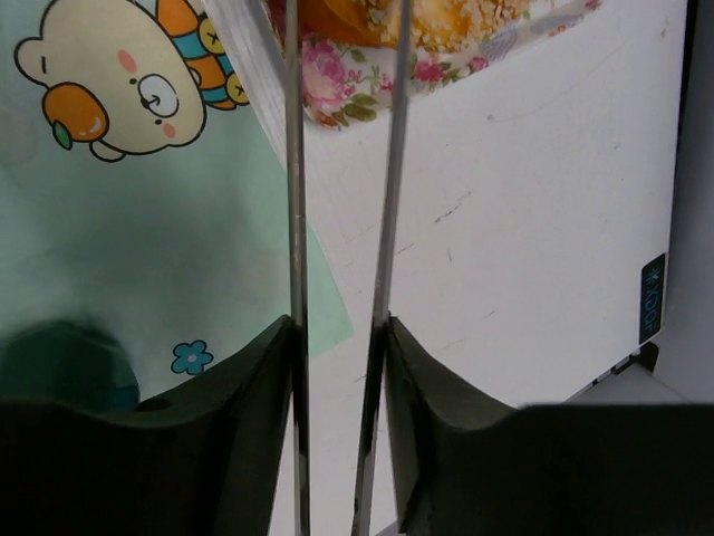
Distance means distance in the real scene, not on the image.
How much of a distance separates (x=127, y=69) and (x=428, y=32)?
5.27 inches

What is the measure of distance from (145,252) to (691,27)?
0.416 meters

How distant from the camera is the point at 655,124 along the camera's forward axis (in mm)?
348

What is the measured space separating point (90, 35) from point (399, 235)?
194mm

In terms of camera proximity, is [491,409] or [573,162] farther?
[573,162]

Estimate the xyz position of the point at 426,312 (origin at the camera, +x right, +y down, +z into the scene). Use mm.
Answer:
(52, 28, 330)

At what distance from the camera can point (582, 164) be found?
33.5cm

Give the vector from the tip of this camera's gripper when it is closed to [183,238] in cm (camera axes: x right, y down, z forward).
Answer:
(-8.7, -3.6, 8.5)

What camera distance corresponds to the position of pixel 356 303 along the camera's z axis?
0.985 feet

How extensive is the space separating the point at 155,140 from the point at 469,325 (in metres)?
0.261

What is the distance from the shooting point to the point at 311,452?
1.118 ft

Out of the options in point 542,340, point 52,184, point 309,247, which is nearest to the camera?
point 52,184

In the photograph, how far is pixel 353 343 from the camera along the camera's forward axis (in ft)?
1.027

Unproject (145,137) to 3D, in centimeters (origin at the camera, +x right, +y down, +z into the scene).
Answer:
(-10.2, -6.6, 20.8)

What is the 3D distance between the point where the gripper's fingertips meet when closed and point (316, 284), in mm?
133

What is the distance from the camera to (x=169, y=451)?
5.0 cm

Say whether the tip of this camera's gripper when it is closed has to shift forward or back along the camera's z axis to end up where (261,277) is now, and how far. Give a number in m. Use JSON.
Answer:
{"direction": "forward", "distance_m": 0.113}

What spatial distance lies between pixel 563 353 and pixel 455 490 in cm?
41.9

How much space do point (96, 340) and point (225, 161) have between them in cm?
12.0

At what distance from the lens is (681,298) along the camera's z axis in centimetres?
44.4

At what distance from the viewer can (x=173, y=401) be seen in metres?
0.076

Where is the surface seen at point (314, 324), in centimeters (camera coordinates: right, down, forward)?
(-2.9, 3.3, 29.2)

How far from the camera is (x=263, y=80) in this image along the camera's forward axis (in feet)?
0.721

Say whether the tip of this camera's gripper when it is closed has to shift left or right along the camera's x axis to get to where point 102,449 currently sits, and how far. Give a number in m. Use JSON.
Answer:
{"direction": "left", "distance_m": 0.019}

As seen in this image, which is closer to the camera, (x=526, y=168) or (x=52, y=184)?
(x=52, y=184)

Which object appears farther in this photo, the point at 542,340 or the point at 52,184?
the point at 542,340

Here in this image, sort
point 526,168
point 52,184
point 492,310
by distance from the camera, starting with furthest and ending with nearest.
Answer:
point 492,310
point 526,168
point 52,184
